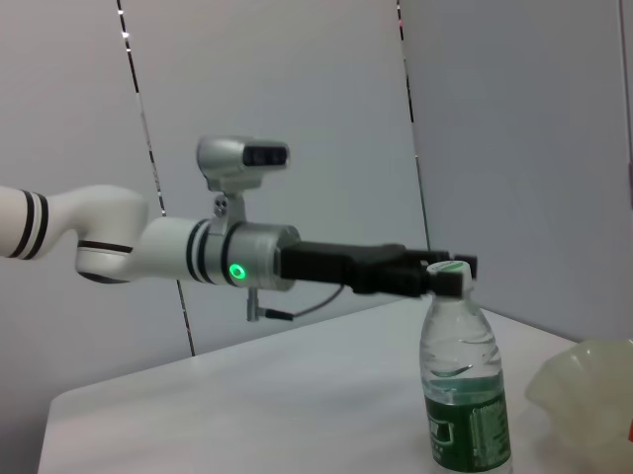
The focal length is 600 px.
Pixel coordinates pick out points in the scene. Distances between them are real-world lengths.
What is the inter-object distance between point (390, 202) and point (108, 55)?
45.7cm

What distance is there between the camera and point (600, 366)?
549 millimetres

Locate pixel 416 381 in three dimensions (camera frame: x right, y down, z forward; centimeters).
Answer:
(10.6, 16.2, 67.8)

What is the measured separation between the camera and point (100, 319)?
0.843 meters

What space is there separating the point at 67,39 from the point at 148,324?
0.399 m

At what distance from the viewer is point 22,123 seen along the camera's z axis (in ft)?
2.544

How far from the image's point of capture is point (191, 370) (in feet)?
2.688

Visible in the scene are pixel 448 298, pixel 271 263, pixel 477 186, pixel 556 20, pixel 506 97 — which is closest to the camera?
pixel 448 298

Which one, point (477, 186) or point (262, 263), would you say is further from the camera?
point (477, 186)

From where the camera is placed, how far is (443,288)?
0.433 m

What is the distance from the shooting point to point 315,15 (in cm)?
86.5

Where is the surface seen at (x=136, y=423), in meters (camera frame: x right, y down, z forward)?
(-0.210, 0.210, 0.683)

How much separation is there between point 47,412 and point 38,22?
517 millimetres

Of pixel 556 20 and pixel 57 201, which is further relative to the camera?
pixel 556 20

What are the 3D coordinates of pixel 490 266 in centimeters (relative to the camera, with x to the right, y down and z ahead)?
(23.4, 3.9, 84.3)

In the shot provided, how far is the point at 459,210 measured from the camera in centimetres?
87.8

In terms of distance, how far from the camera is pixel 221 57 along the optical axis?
837mm

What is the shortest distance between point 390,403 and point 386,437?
0.232 feet

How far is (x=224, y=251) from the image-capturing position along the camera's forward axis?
1.677 feet

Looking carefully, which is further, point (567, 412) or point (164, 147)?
point (164, 147)

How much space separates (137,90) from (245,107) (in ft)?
0.481

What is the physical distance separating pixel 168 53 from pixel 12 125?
220 millimetres

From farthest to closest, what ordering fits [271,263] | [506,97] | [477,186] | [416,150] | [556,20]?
[416,150] → [477,186] → [506,97] → [556,20] → [271,263]
